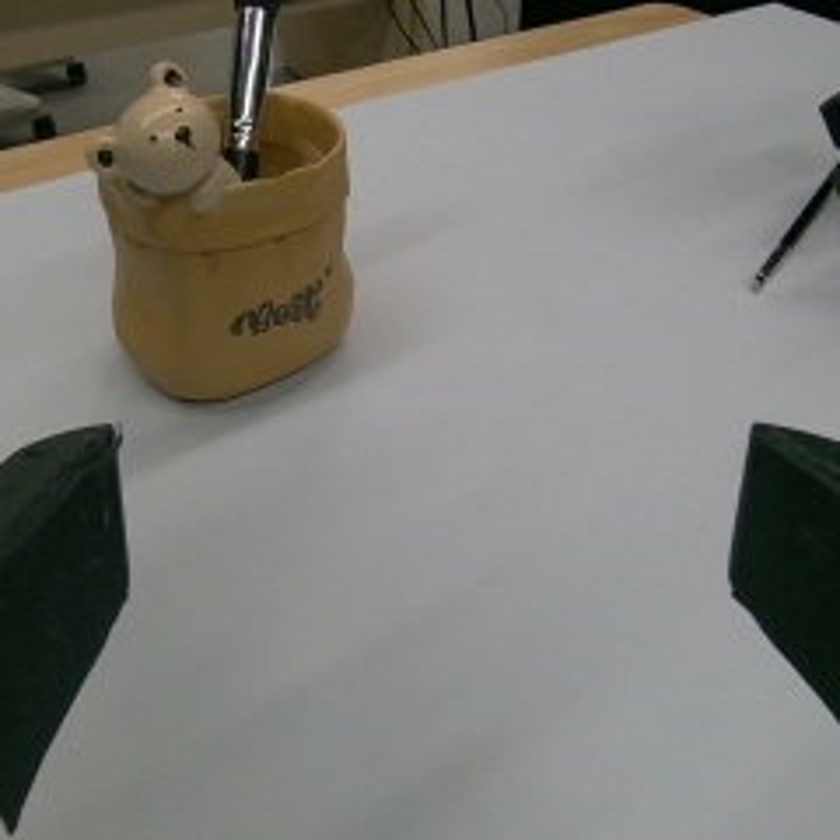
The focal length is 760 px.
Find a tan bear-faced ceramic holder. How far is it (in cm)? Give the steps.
Location: (232, 281)
Edges: (116, 263), (342, 232)
Span in pixels = √((342 − 116)² + (263 − 232)²) = 228 px
Real span ≈ 7.2 cm
Depth = focal length × real span / span in pixels = 760 × 7.2 / 228 = 24.0 cm
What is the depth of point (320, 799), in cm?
17.0
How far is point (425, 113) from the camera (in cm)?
43.7
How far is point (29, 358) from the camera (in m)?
0.281
